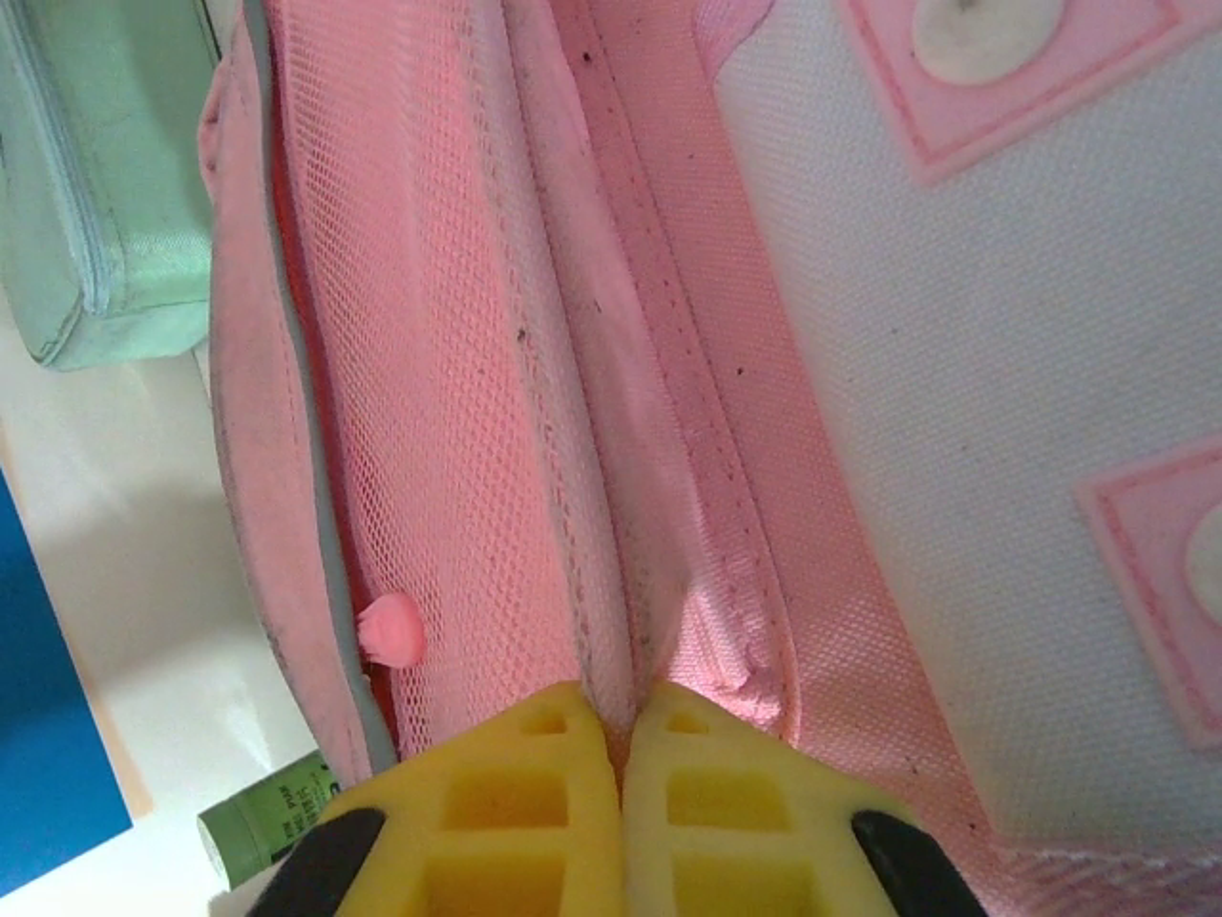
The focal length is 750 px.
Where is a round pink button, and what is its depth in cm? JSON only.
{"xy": [392, 627], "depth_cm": 13.2}
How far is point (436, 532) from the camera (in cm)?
12.0
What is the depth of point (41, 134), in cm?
33.9
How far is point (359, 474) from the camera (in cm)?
14.1
